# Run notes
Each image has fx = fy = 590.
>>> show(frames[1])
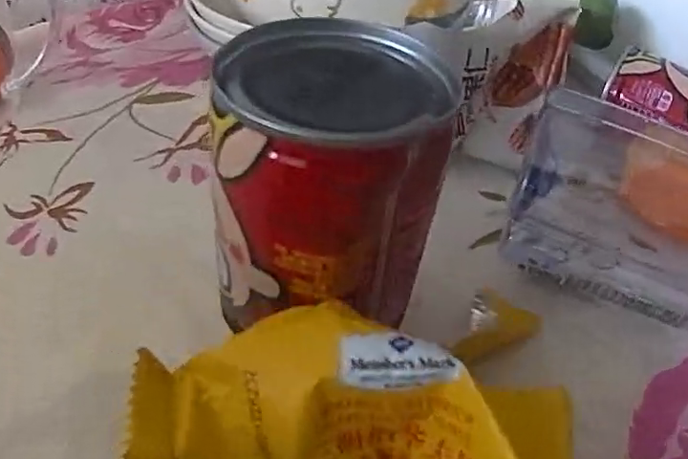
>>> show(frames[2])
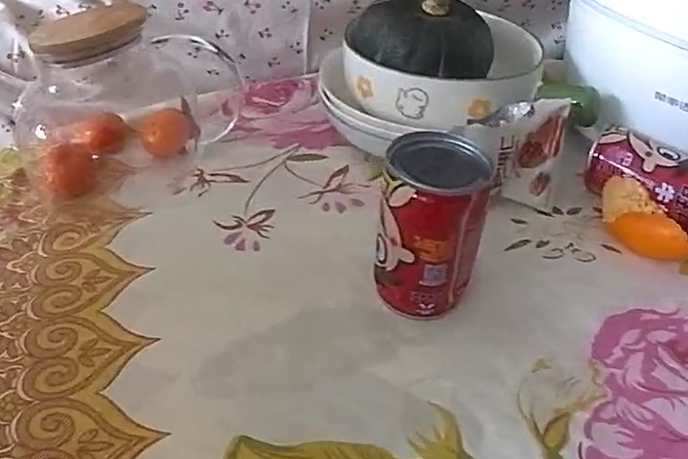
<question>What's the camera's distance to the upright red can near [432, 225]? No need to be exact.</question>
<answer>26 centimeters</answer>
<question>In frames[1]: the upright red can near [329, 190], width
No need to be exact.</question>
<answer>5 centimeters</answer>
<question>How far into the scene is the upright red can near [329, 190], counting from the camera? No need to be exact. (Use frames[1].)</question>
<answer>11 centimeters</answer>
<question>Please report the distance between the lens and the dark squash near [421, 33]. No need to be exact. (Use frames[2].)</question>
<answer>36 centimeters</answer>
